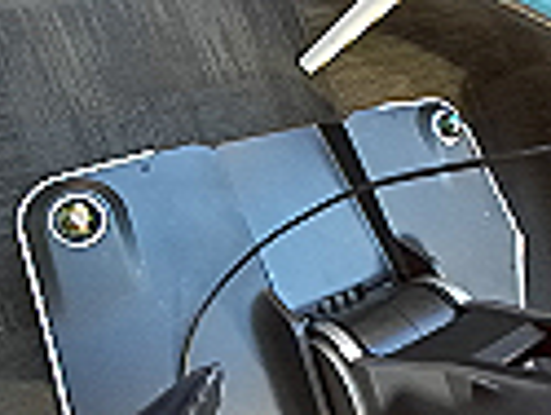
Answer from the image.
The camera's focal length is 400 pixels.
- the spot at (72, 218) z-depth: 414 millimetres.
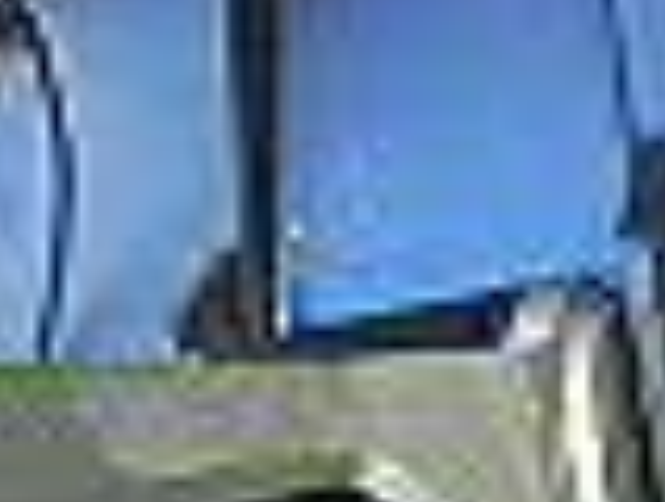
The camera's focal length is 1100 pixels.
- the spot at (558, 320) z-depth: 362 millimetres.
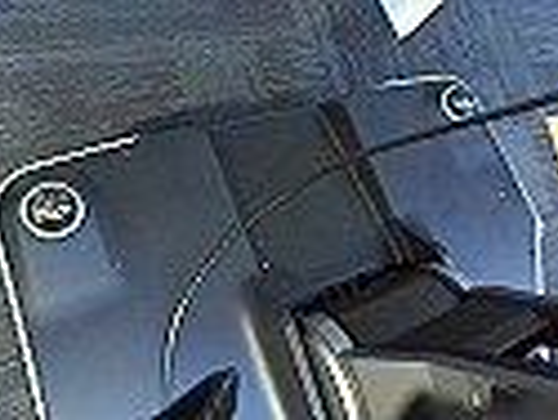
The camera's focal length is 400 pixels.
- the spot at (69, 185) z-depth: 403 millimetres.
